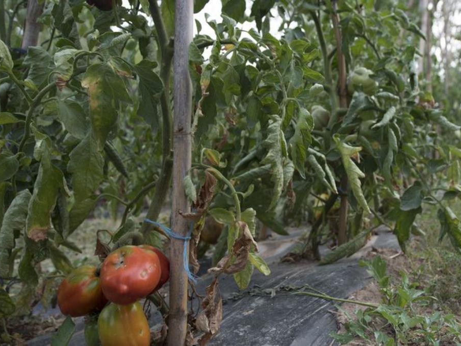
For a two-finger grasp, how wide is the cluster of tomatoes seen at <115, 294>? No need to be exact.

Approximately 14 cm.

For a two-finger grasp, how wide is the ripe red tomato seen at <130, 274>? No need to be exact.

Approximately 8 cm.

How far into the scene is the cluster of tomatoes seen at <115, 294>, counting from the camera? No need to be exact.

Approximately 74 cm.

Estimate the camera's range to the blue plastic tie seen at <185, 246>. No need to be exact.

Approximately 79 cm.

